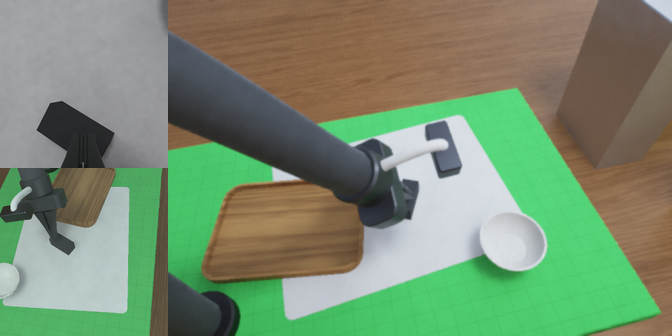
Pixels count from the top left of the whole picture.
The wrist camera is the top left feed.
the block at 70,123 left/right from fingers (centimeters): 1 to the left
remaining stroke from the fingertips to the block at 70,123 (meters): 0.02
